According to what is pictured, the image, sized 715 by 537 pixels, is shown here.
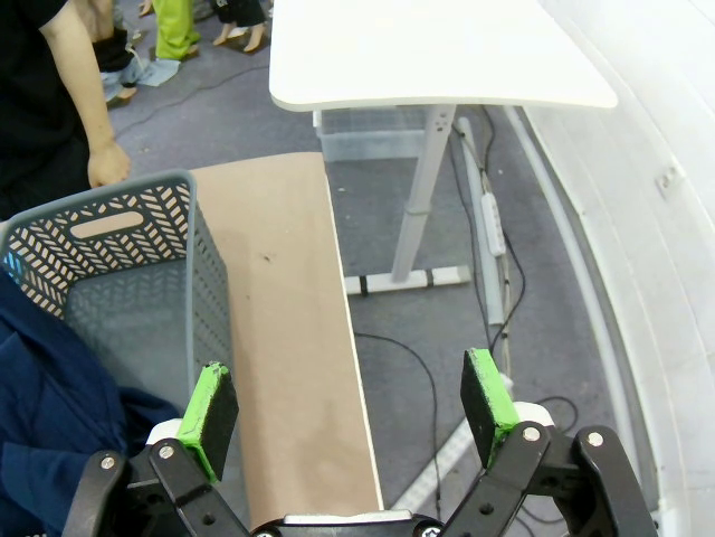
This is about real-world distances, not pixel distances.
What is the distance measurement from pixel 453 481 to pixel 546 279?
2.291 feet

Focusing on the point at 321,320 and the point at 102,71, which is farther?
the point at 102,71

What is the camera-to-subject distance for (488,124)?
158.7 centimetres

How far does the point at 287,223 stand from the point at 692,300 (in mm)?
980

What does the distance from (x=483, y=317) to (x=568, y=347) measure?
0.289m

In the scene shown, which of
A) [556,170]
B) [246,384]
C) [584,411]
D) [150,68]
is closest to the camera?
[246,384]

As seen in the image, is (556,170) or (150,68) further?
(150,68)

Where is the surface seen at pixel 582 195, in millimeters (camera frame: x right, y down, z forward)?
(720, -261, 1177)

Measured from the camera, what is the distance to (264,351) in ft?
1.261

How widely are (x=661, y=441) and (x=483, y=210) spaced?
928 millimetres

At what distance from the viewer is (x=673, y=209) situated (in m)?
0.816

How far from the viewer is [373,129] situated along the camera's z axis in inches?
53.93

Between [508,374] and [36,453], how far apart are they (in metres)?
1.093

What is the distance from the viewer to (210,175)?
1.604 ft

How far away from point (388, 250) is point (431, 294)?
0.196 m

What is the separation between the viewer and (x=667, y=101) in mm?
757

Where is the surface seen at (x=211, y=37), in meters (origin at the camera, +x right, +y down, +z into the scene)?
(-0.799, -1.262, 1.799)

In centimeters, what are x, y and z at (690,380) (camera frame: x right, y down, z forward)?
(85.9, 27.5, 78.5)

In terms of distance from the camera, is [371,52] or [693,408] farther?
[693,408]

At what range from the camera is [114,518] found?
0.238ft

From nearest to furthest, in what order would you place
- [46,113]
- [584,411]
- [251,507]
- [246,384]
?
[251,507]
[246,384]
[46,113]
[584,411]

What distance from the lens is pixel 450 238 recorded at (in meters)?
1.278

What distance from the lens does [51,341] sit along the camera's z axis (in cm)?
26.3
